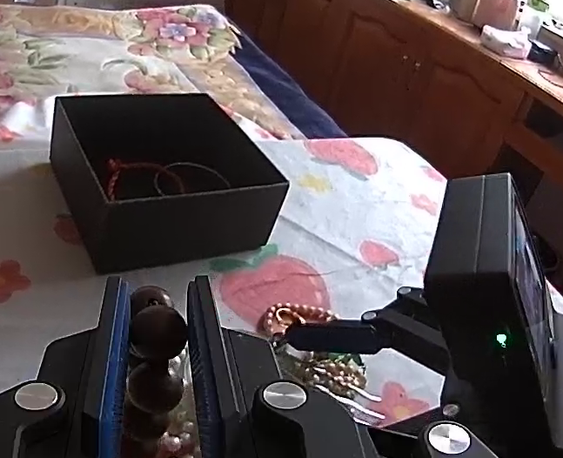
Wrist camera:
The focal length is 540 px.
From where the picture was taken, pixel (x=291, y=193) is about 45.2 cm away.
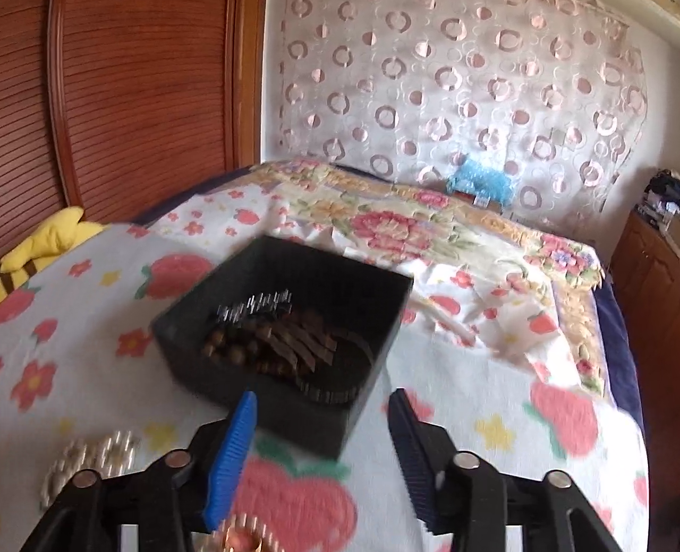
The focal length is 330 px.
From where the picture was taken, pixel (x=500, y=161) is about 170.1 cm away.
